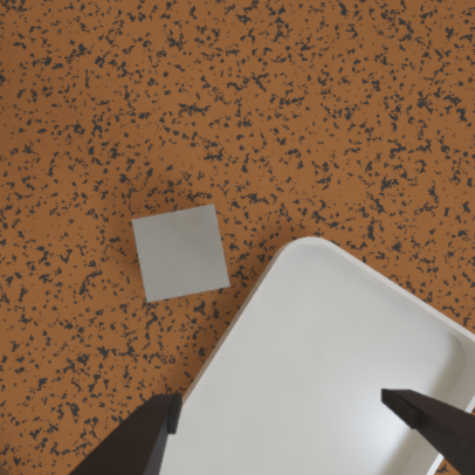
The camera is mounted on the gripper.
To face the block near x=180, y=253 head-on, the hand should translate 42 millimetres to the left and 50 millimetres up.
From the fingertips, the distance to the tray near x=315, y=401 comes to 143 millimetres.
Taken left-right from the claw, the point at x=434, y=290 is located 126 millimetres to the right.
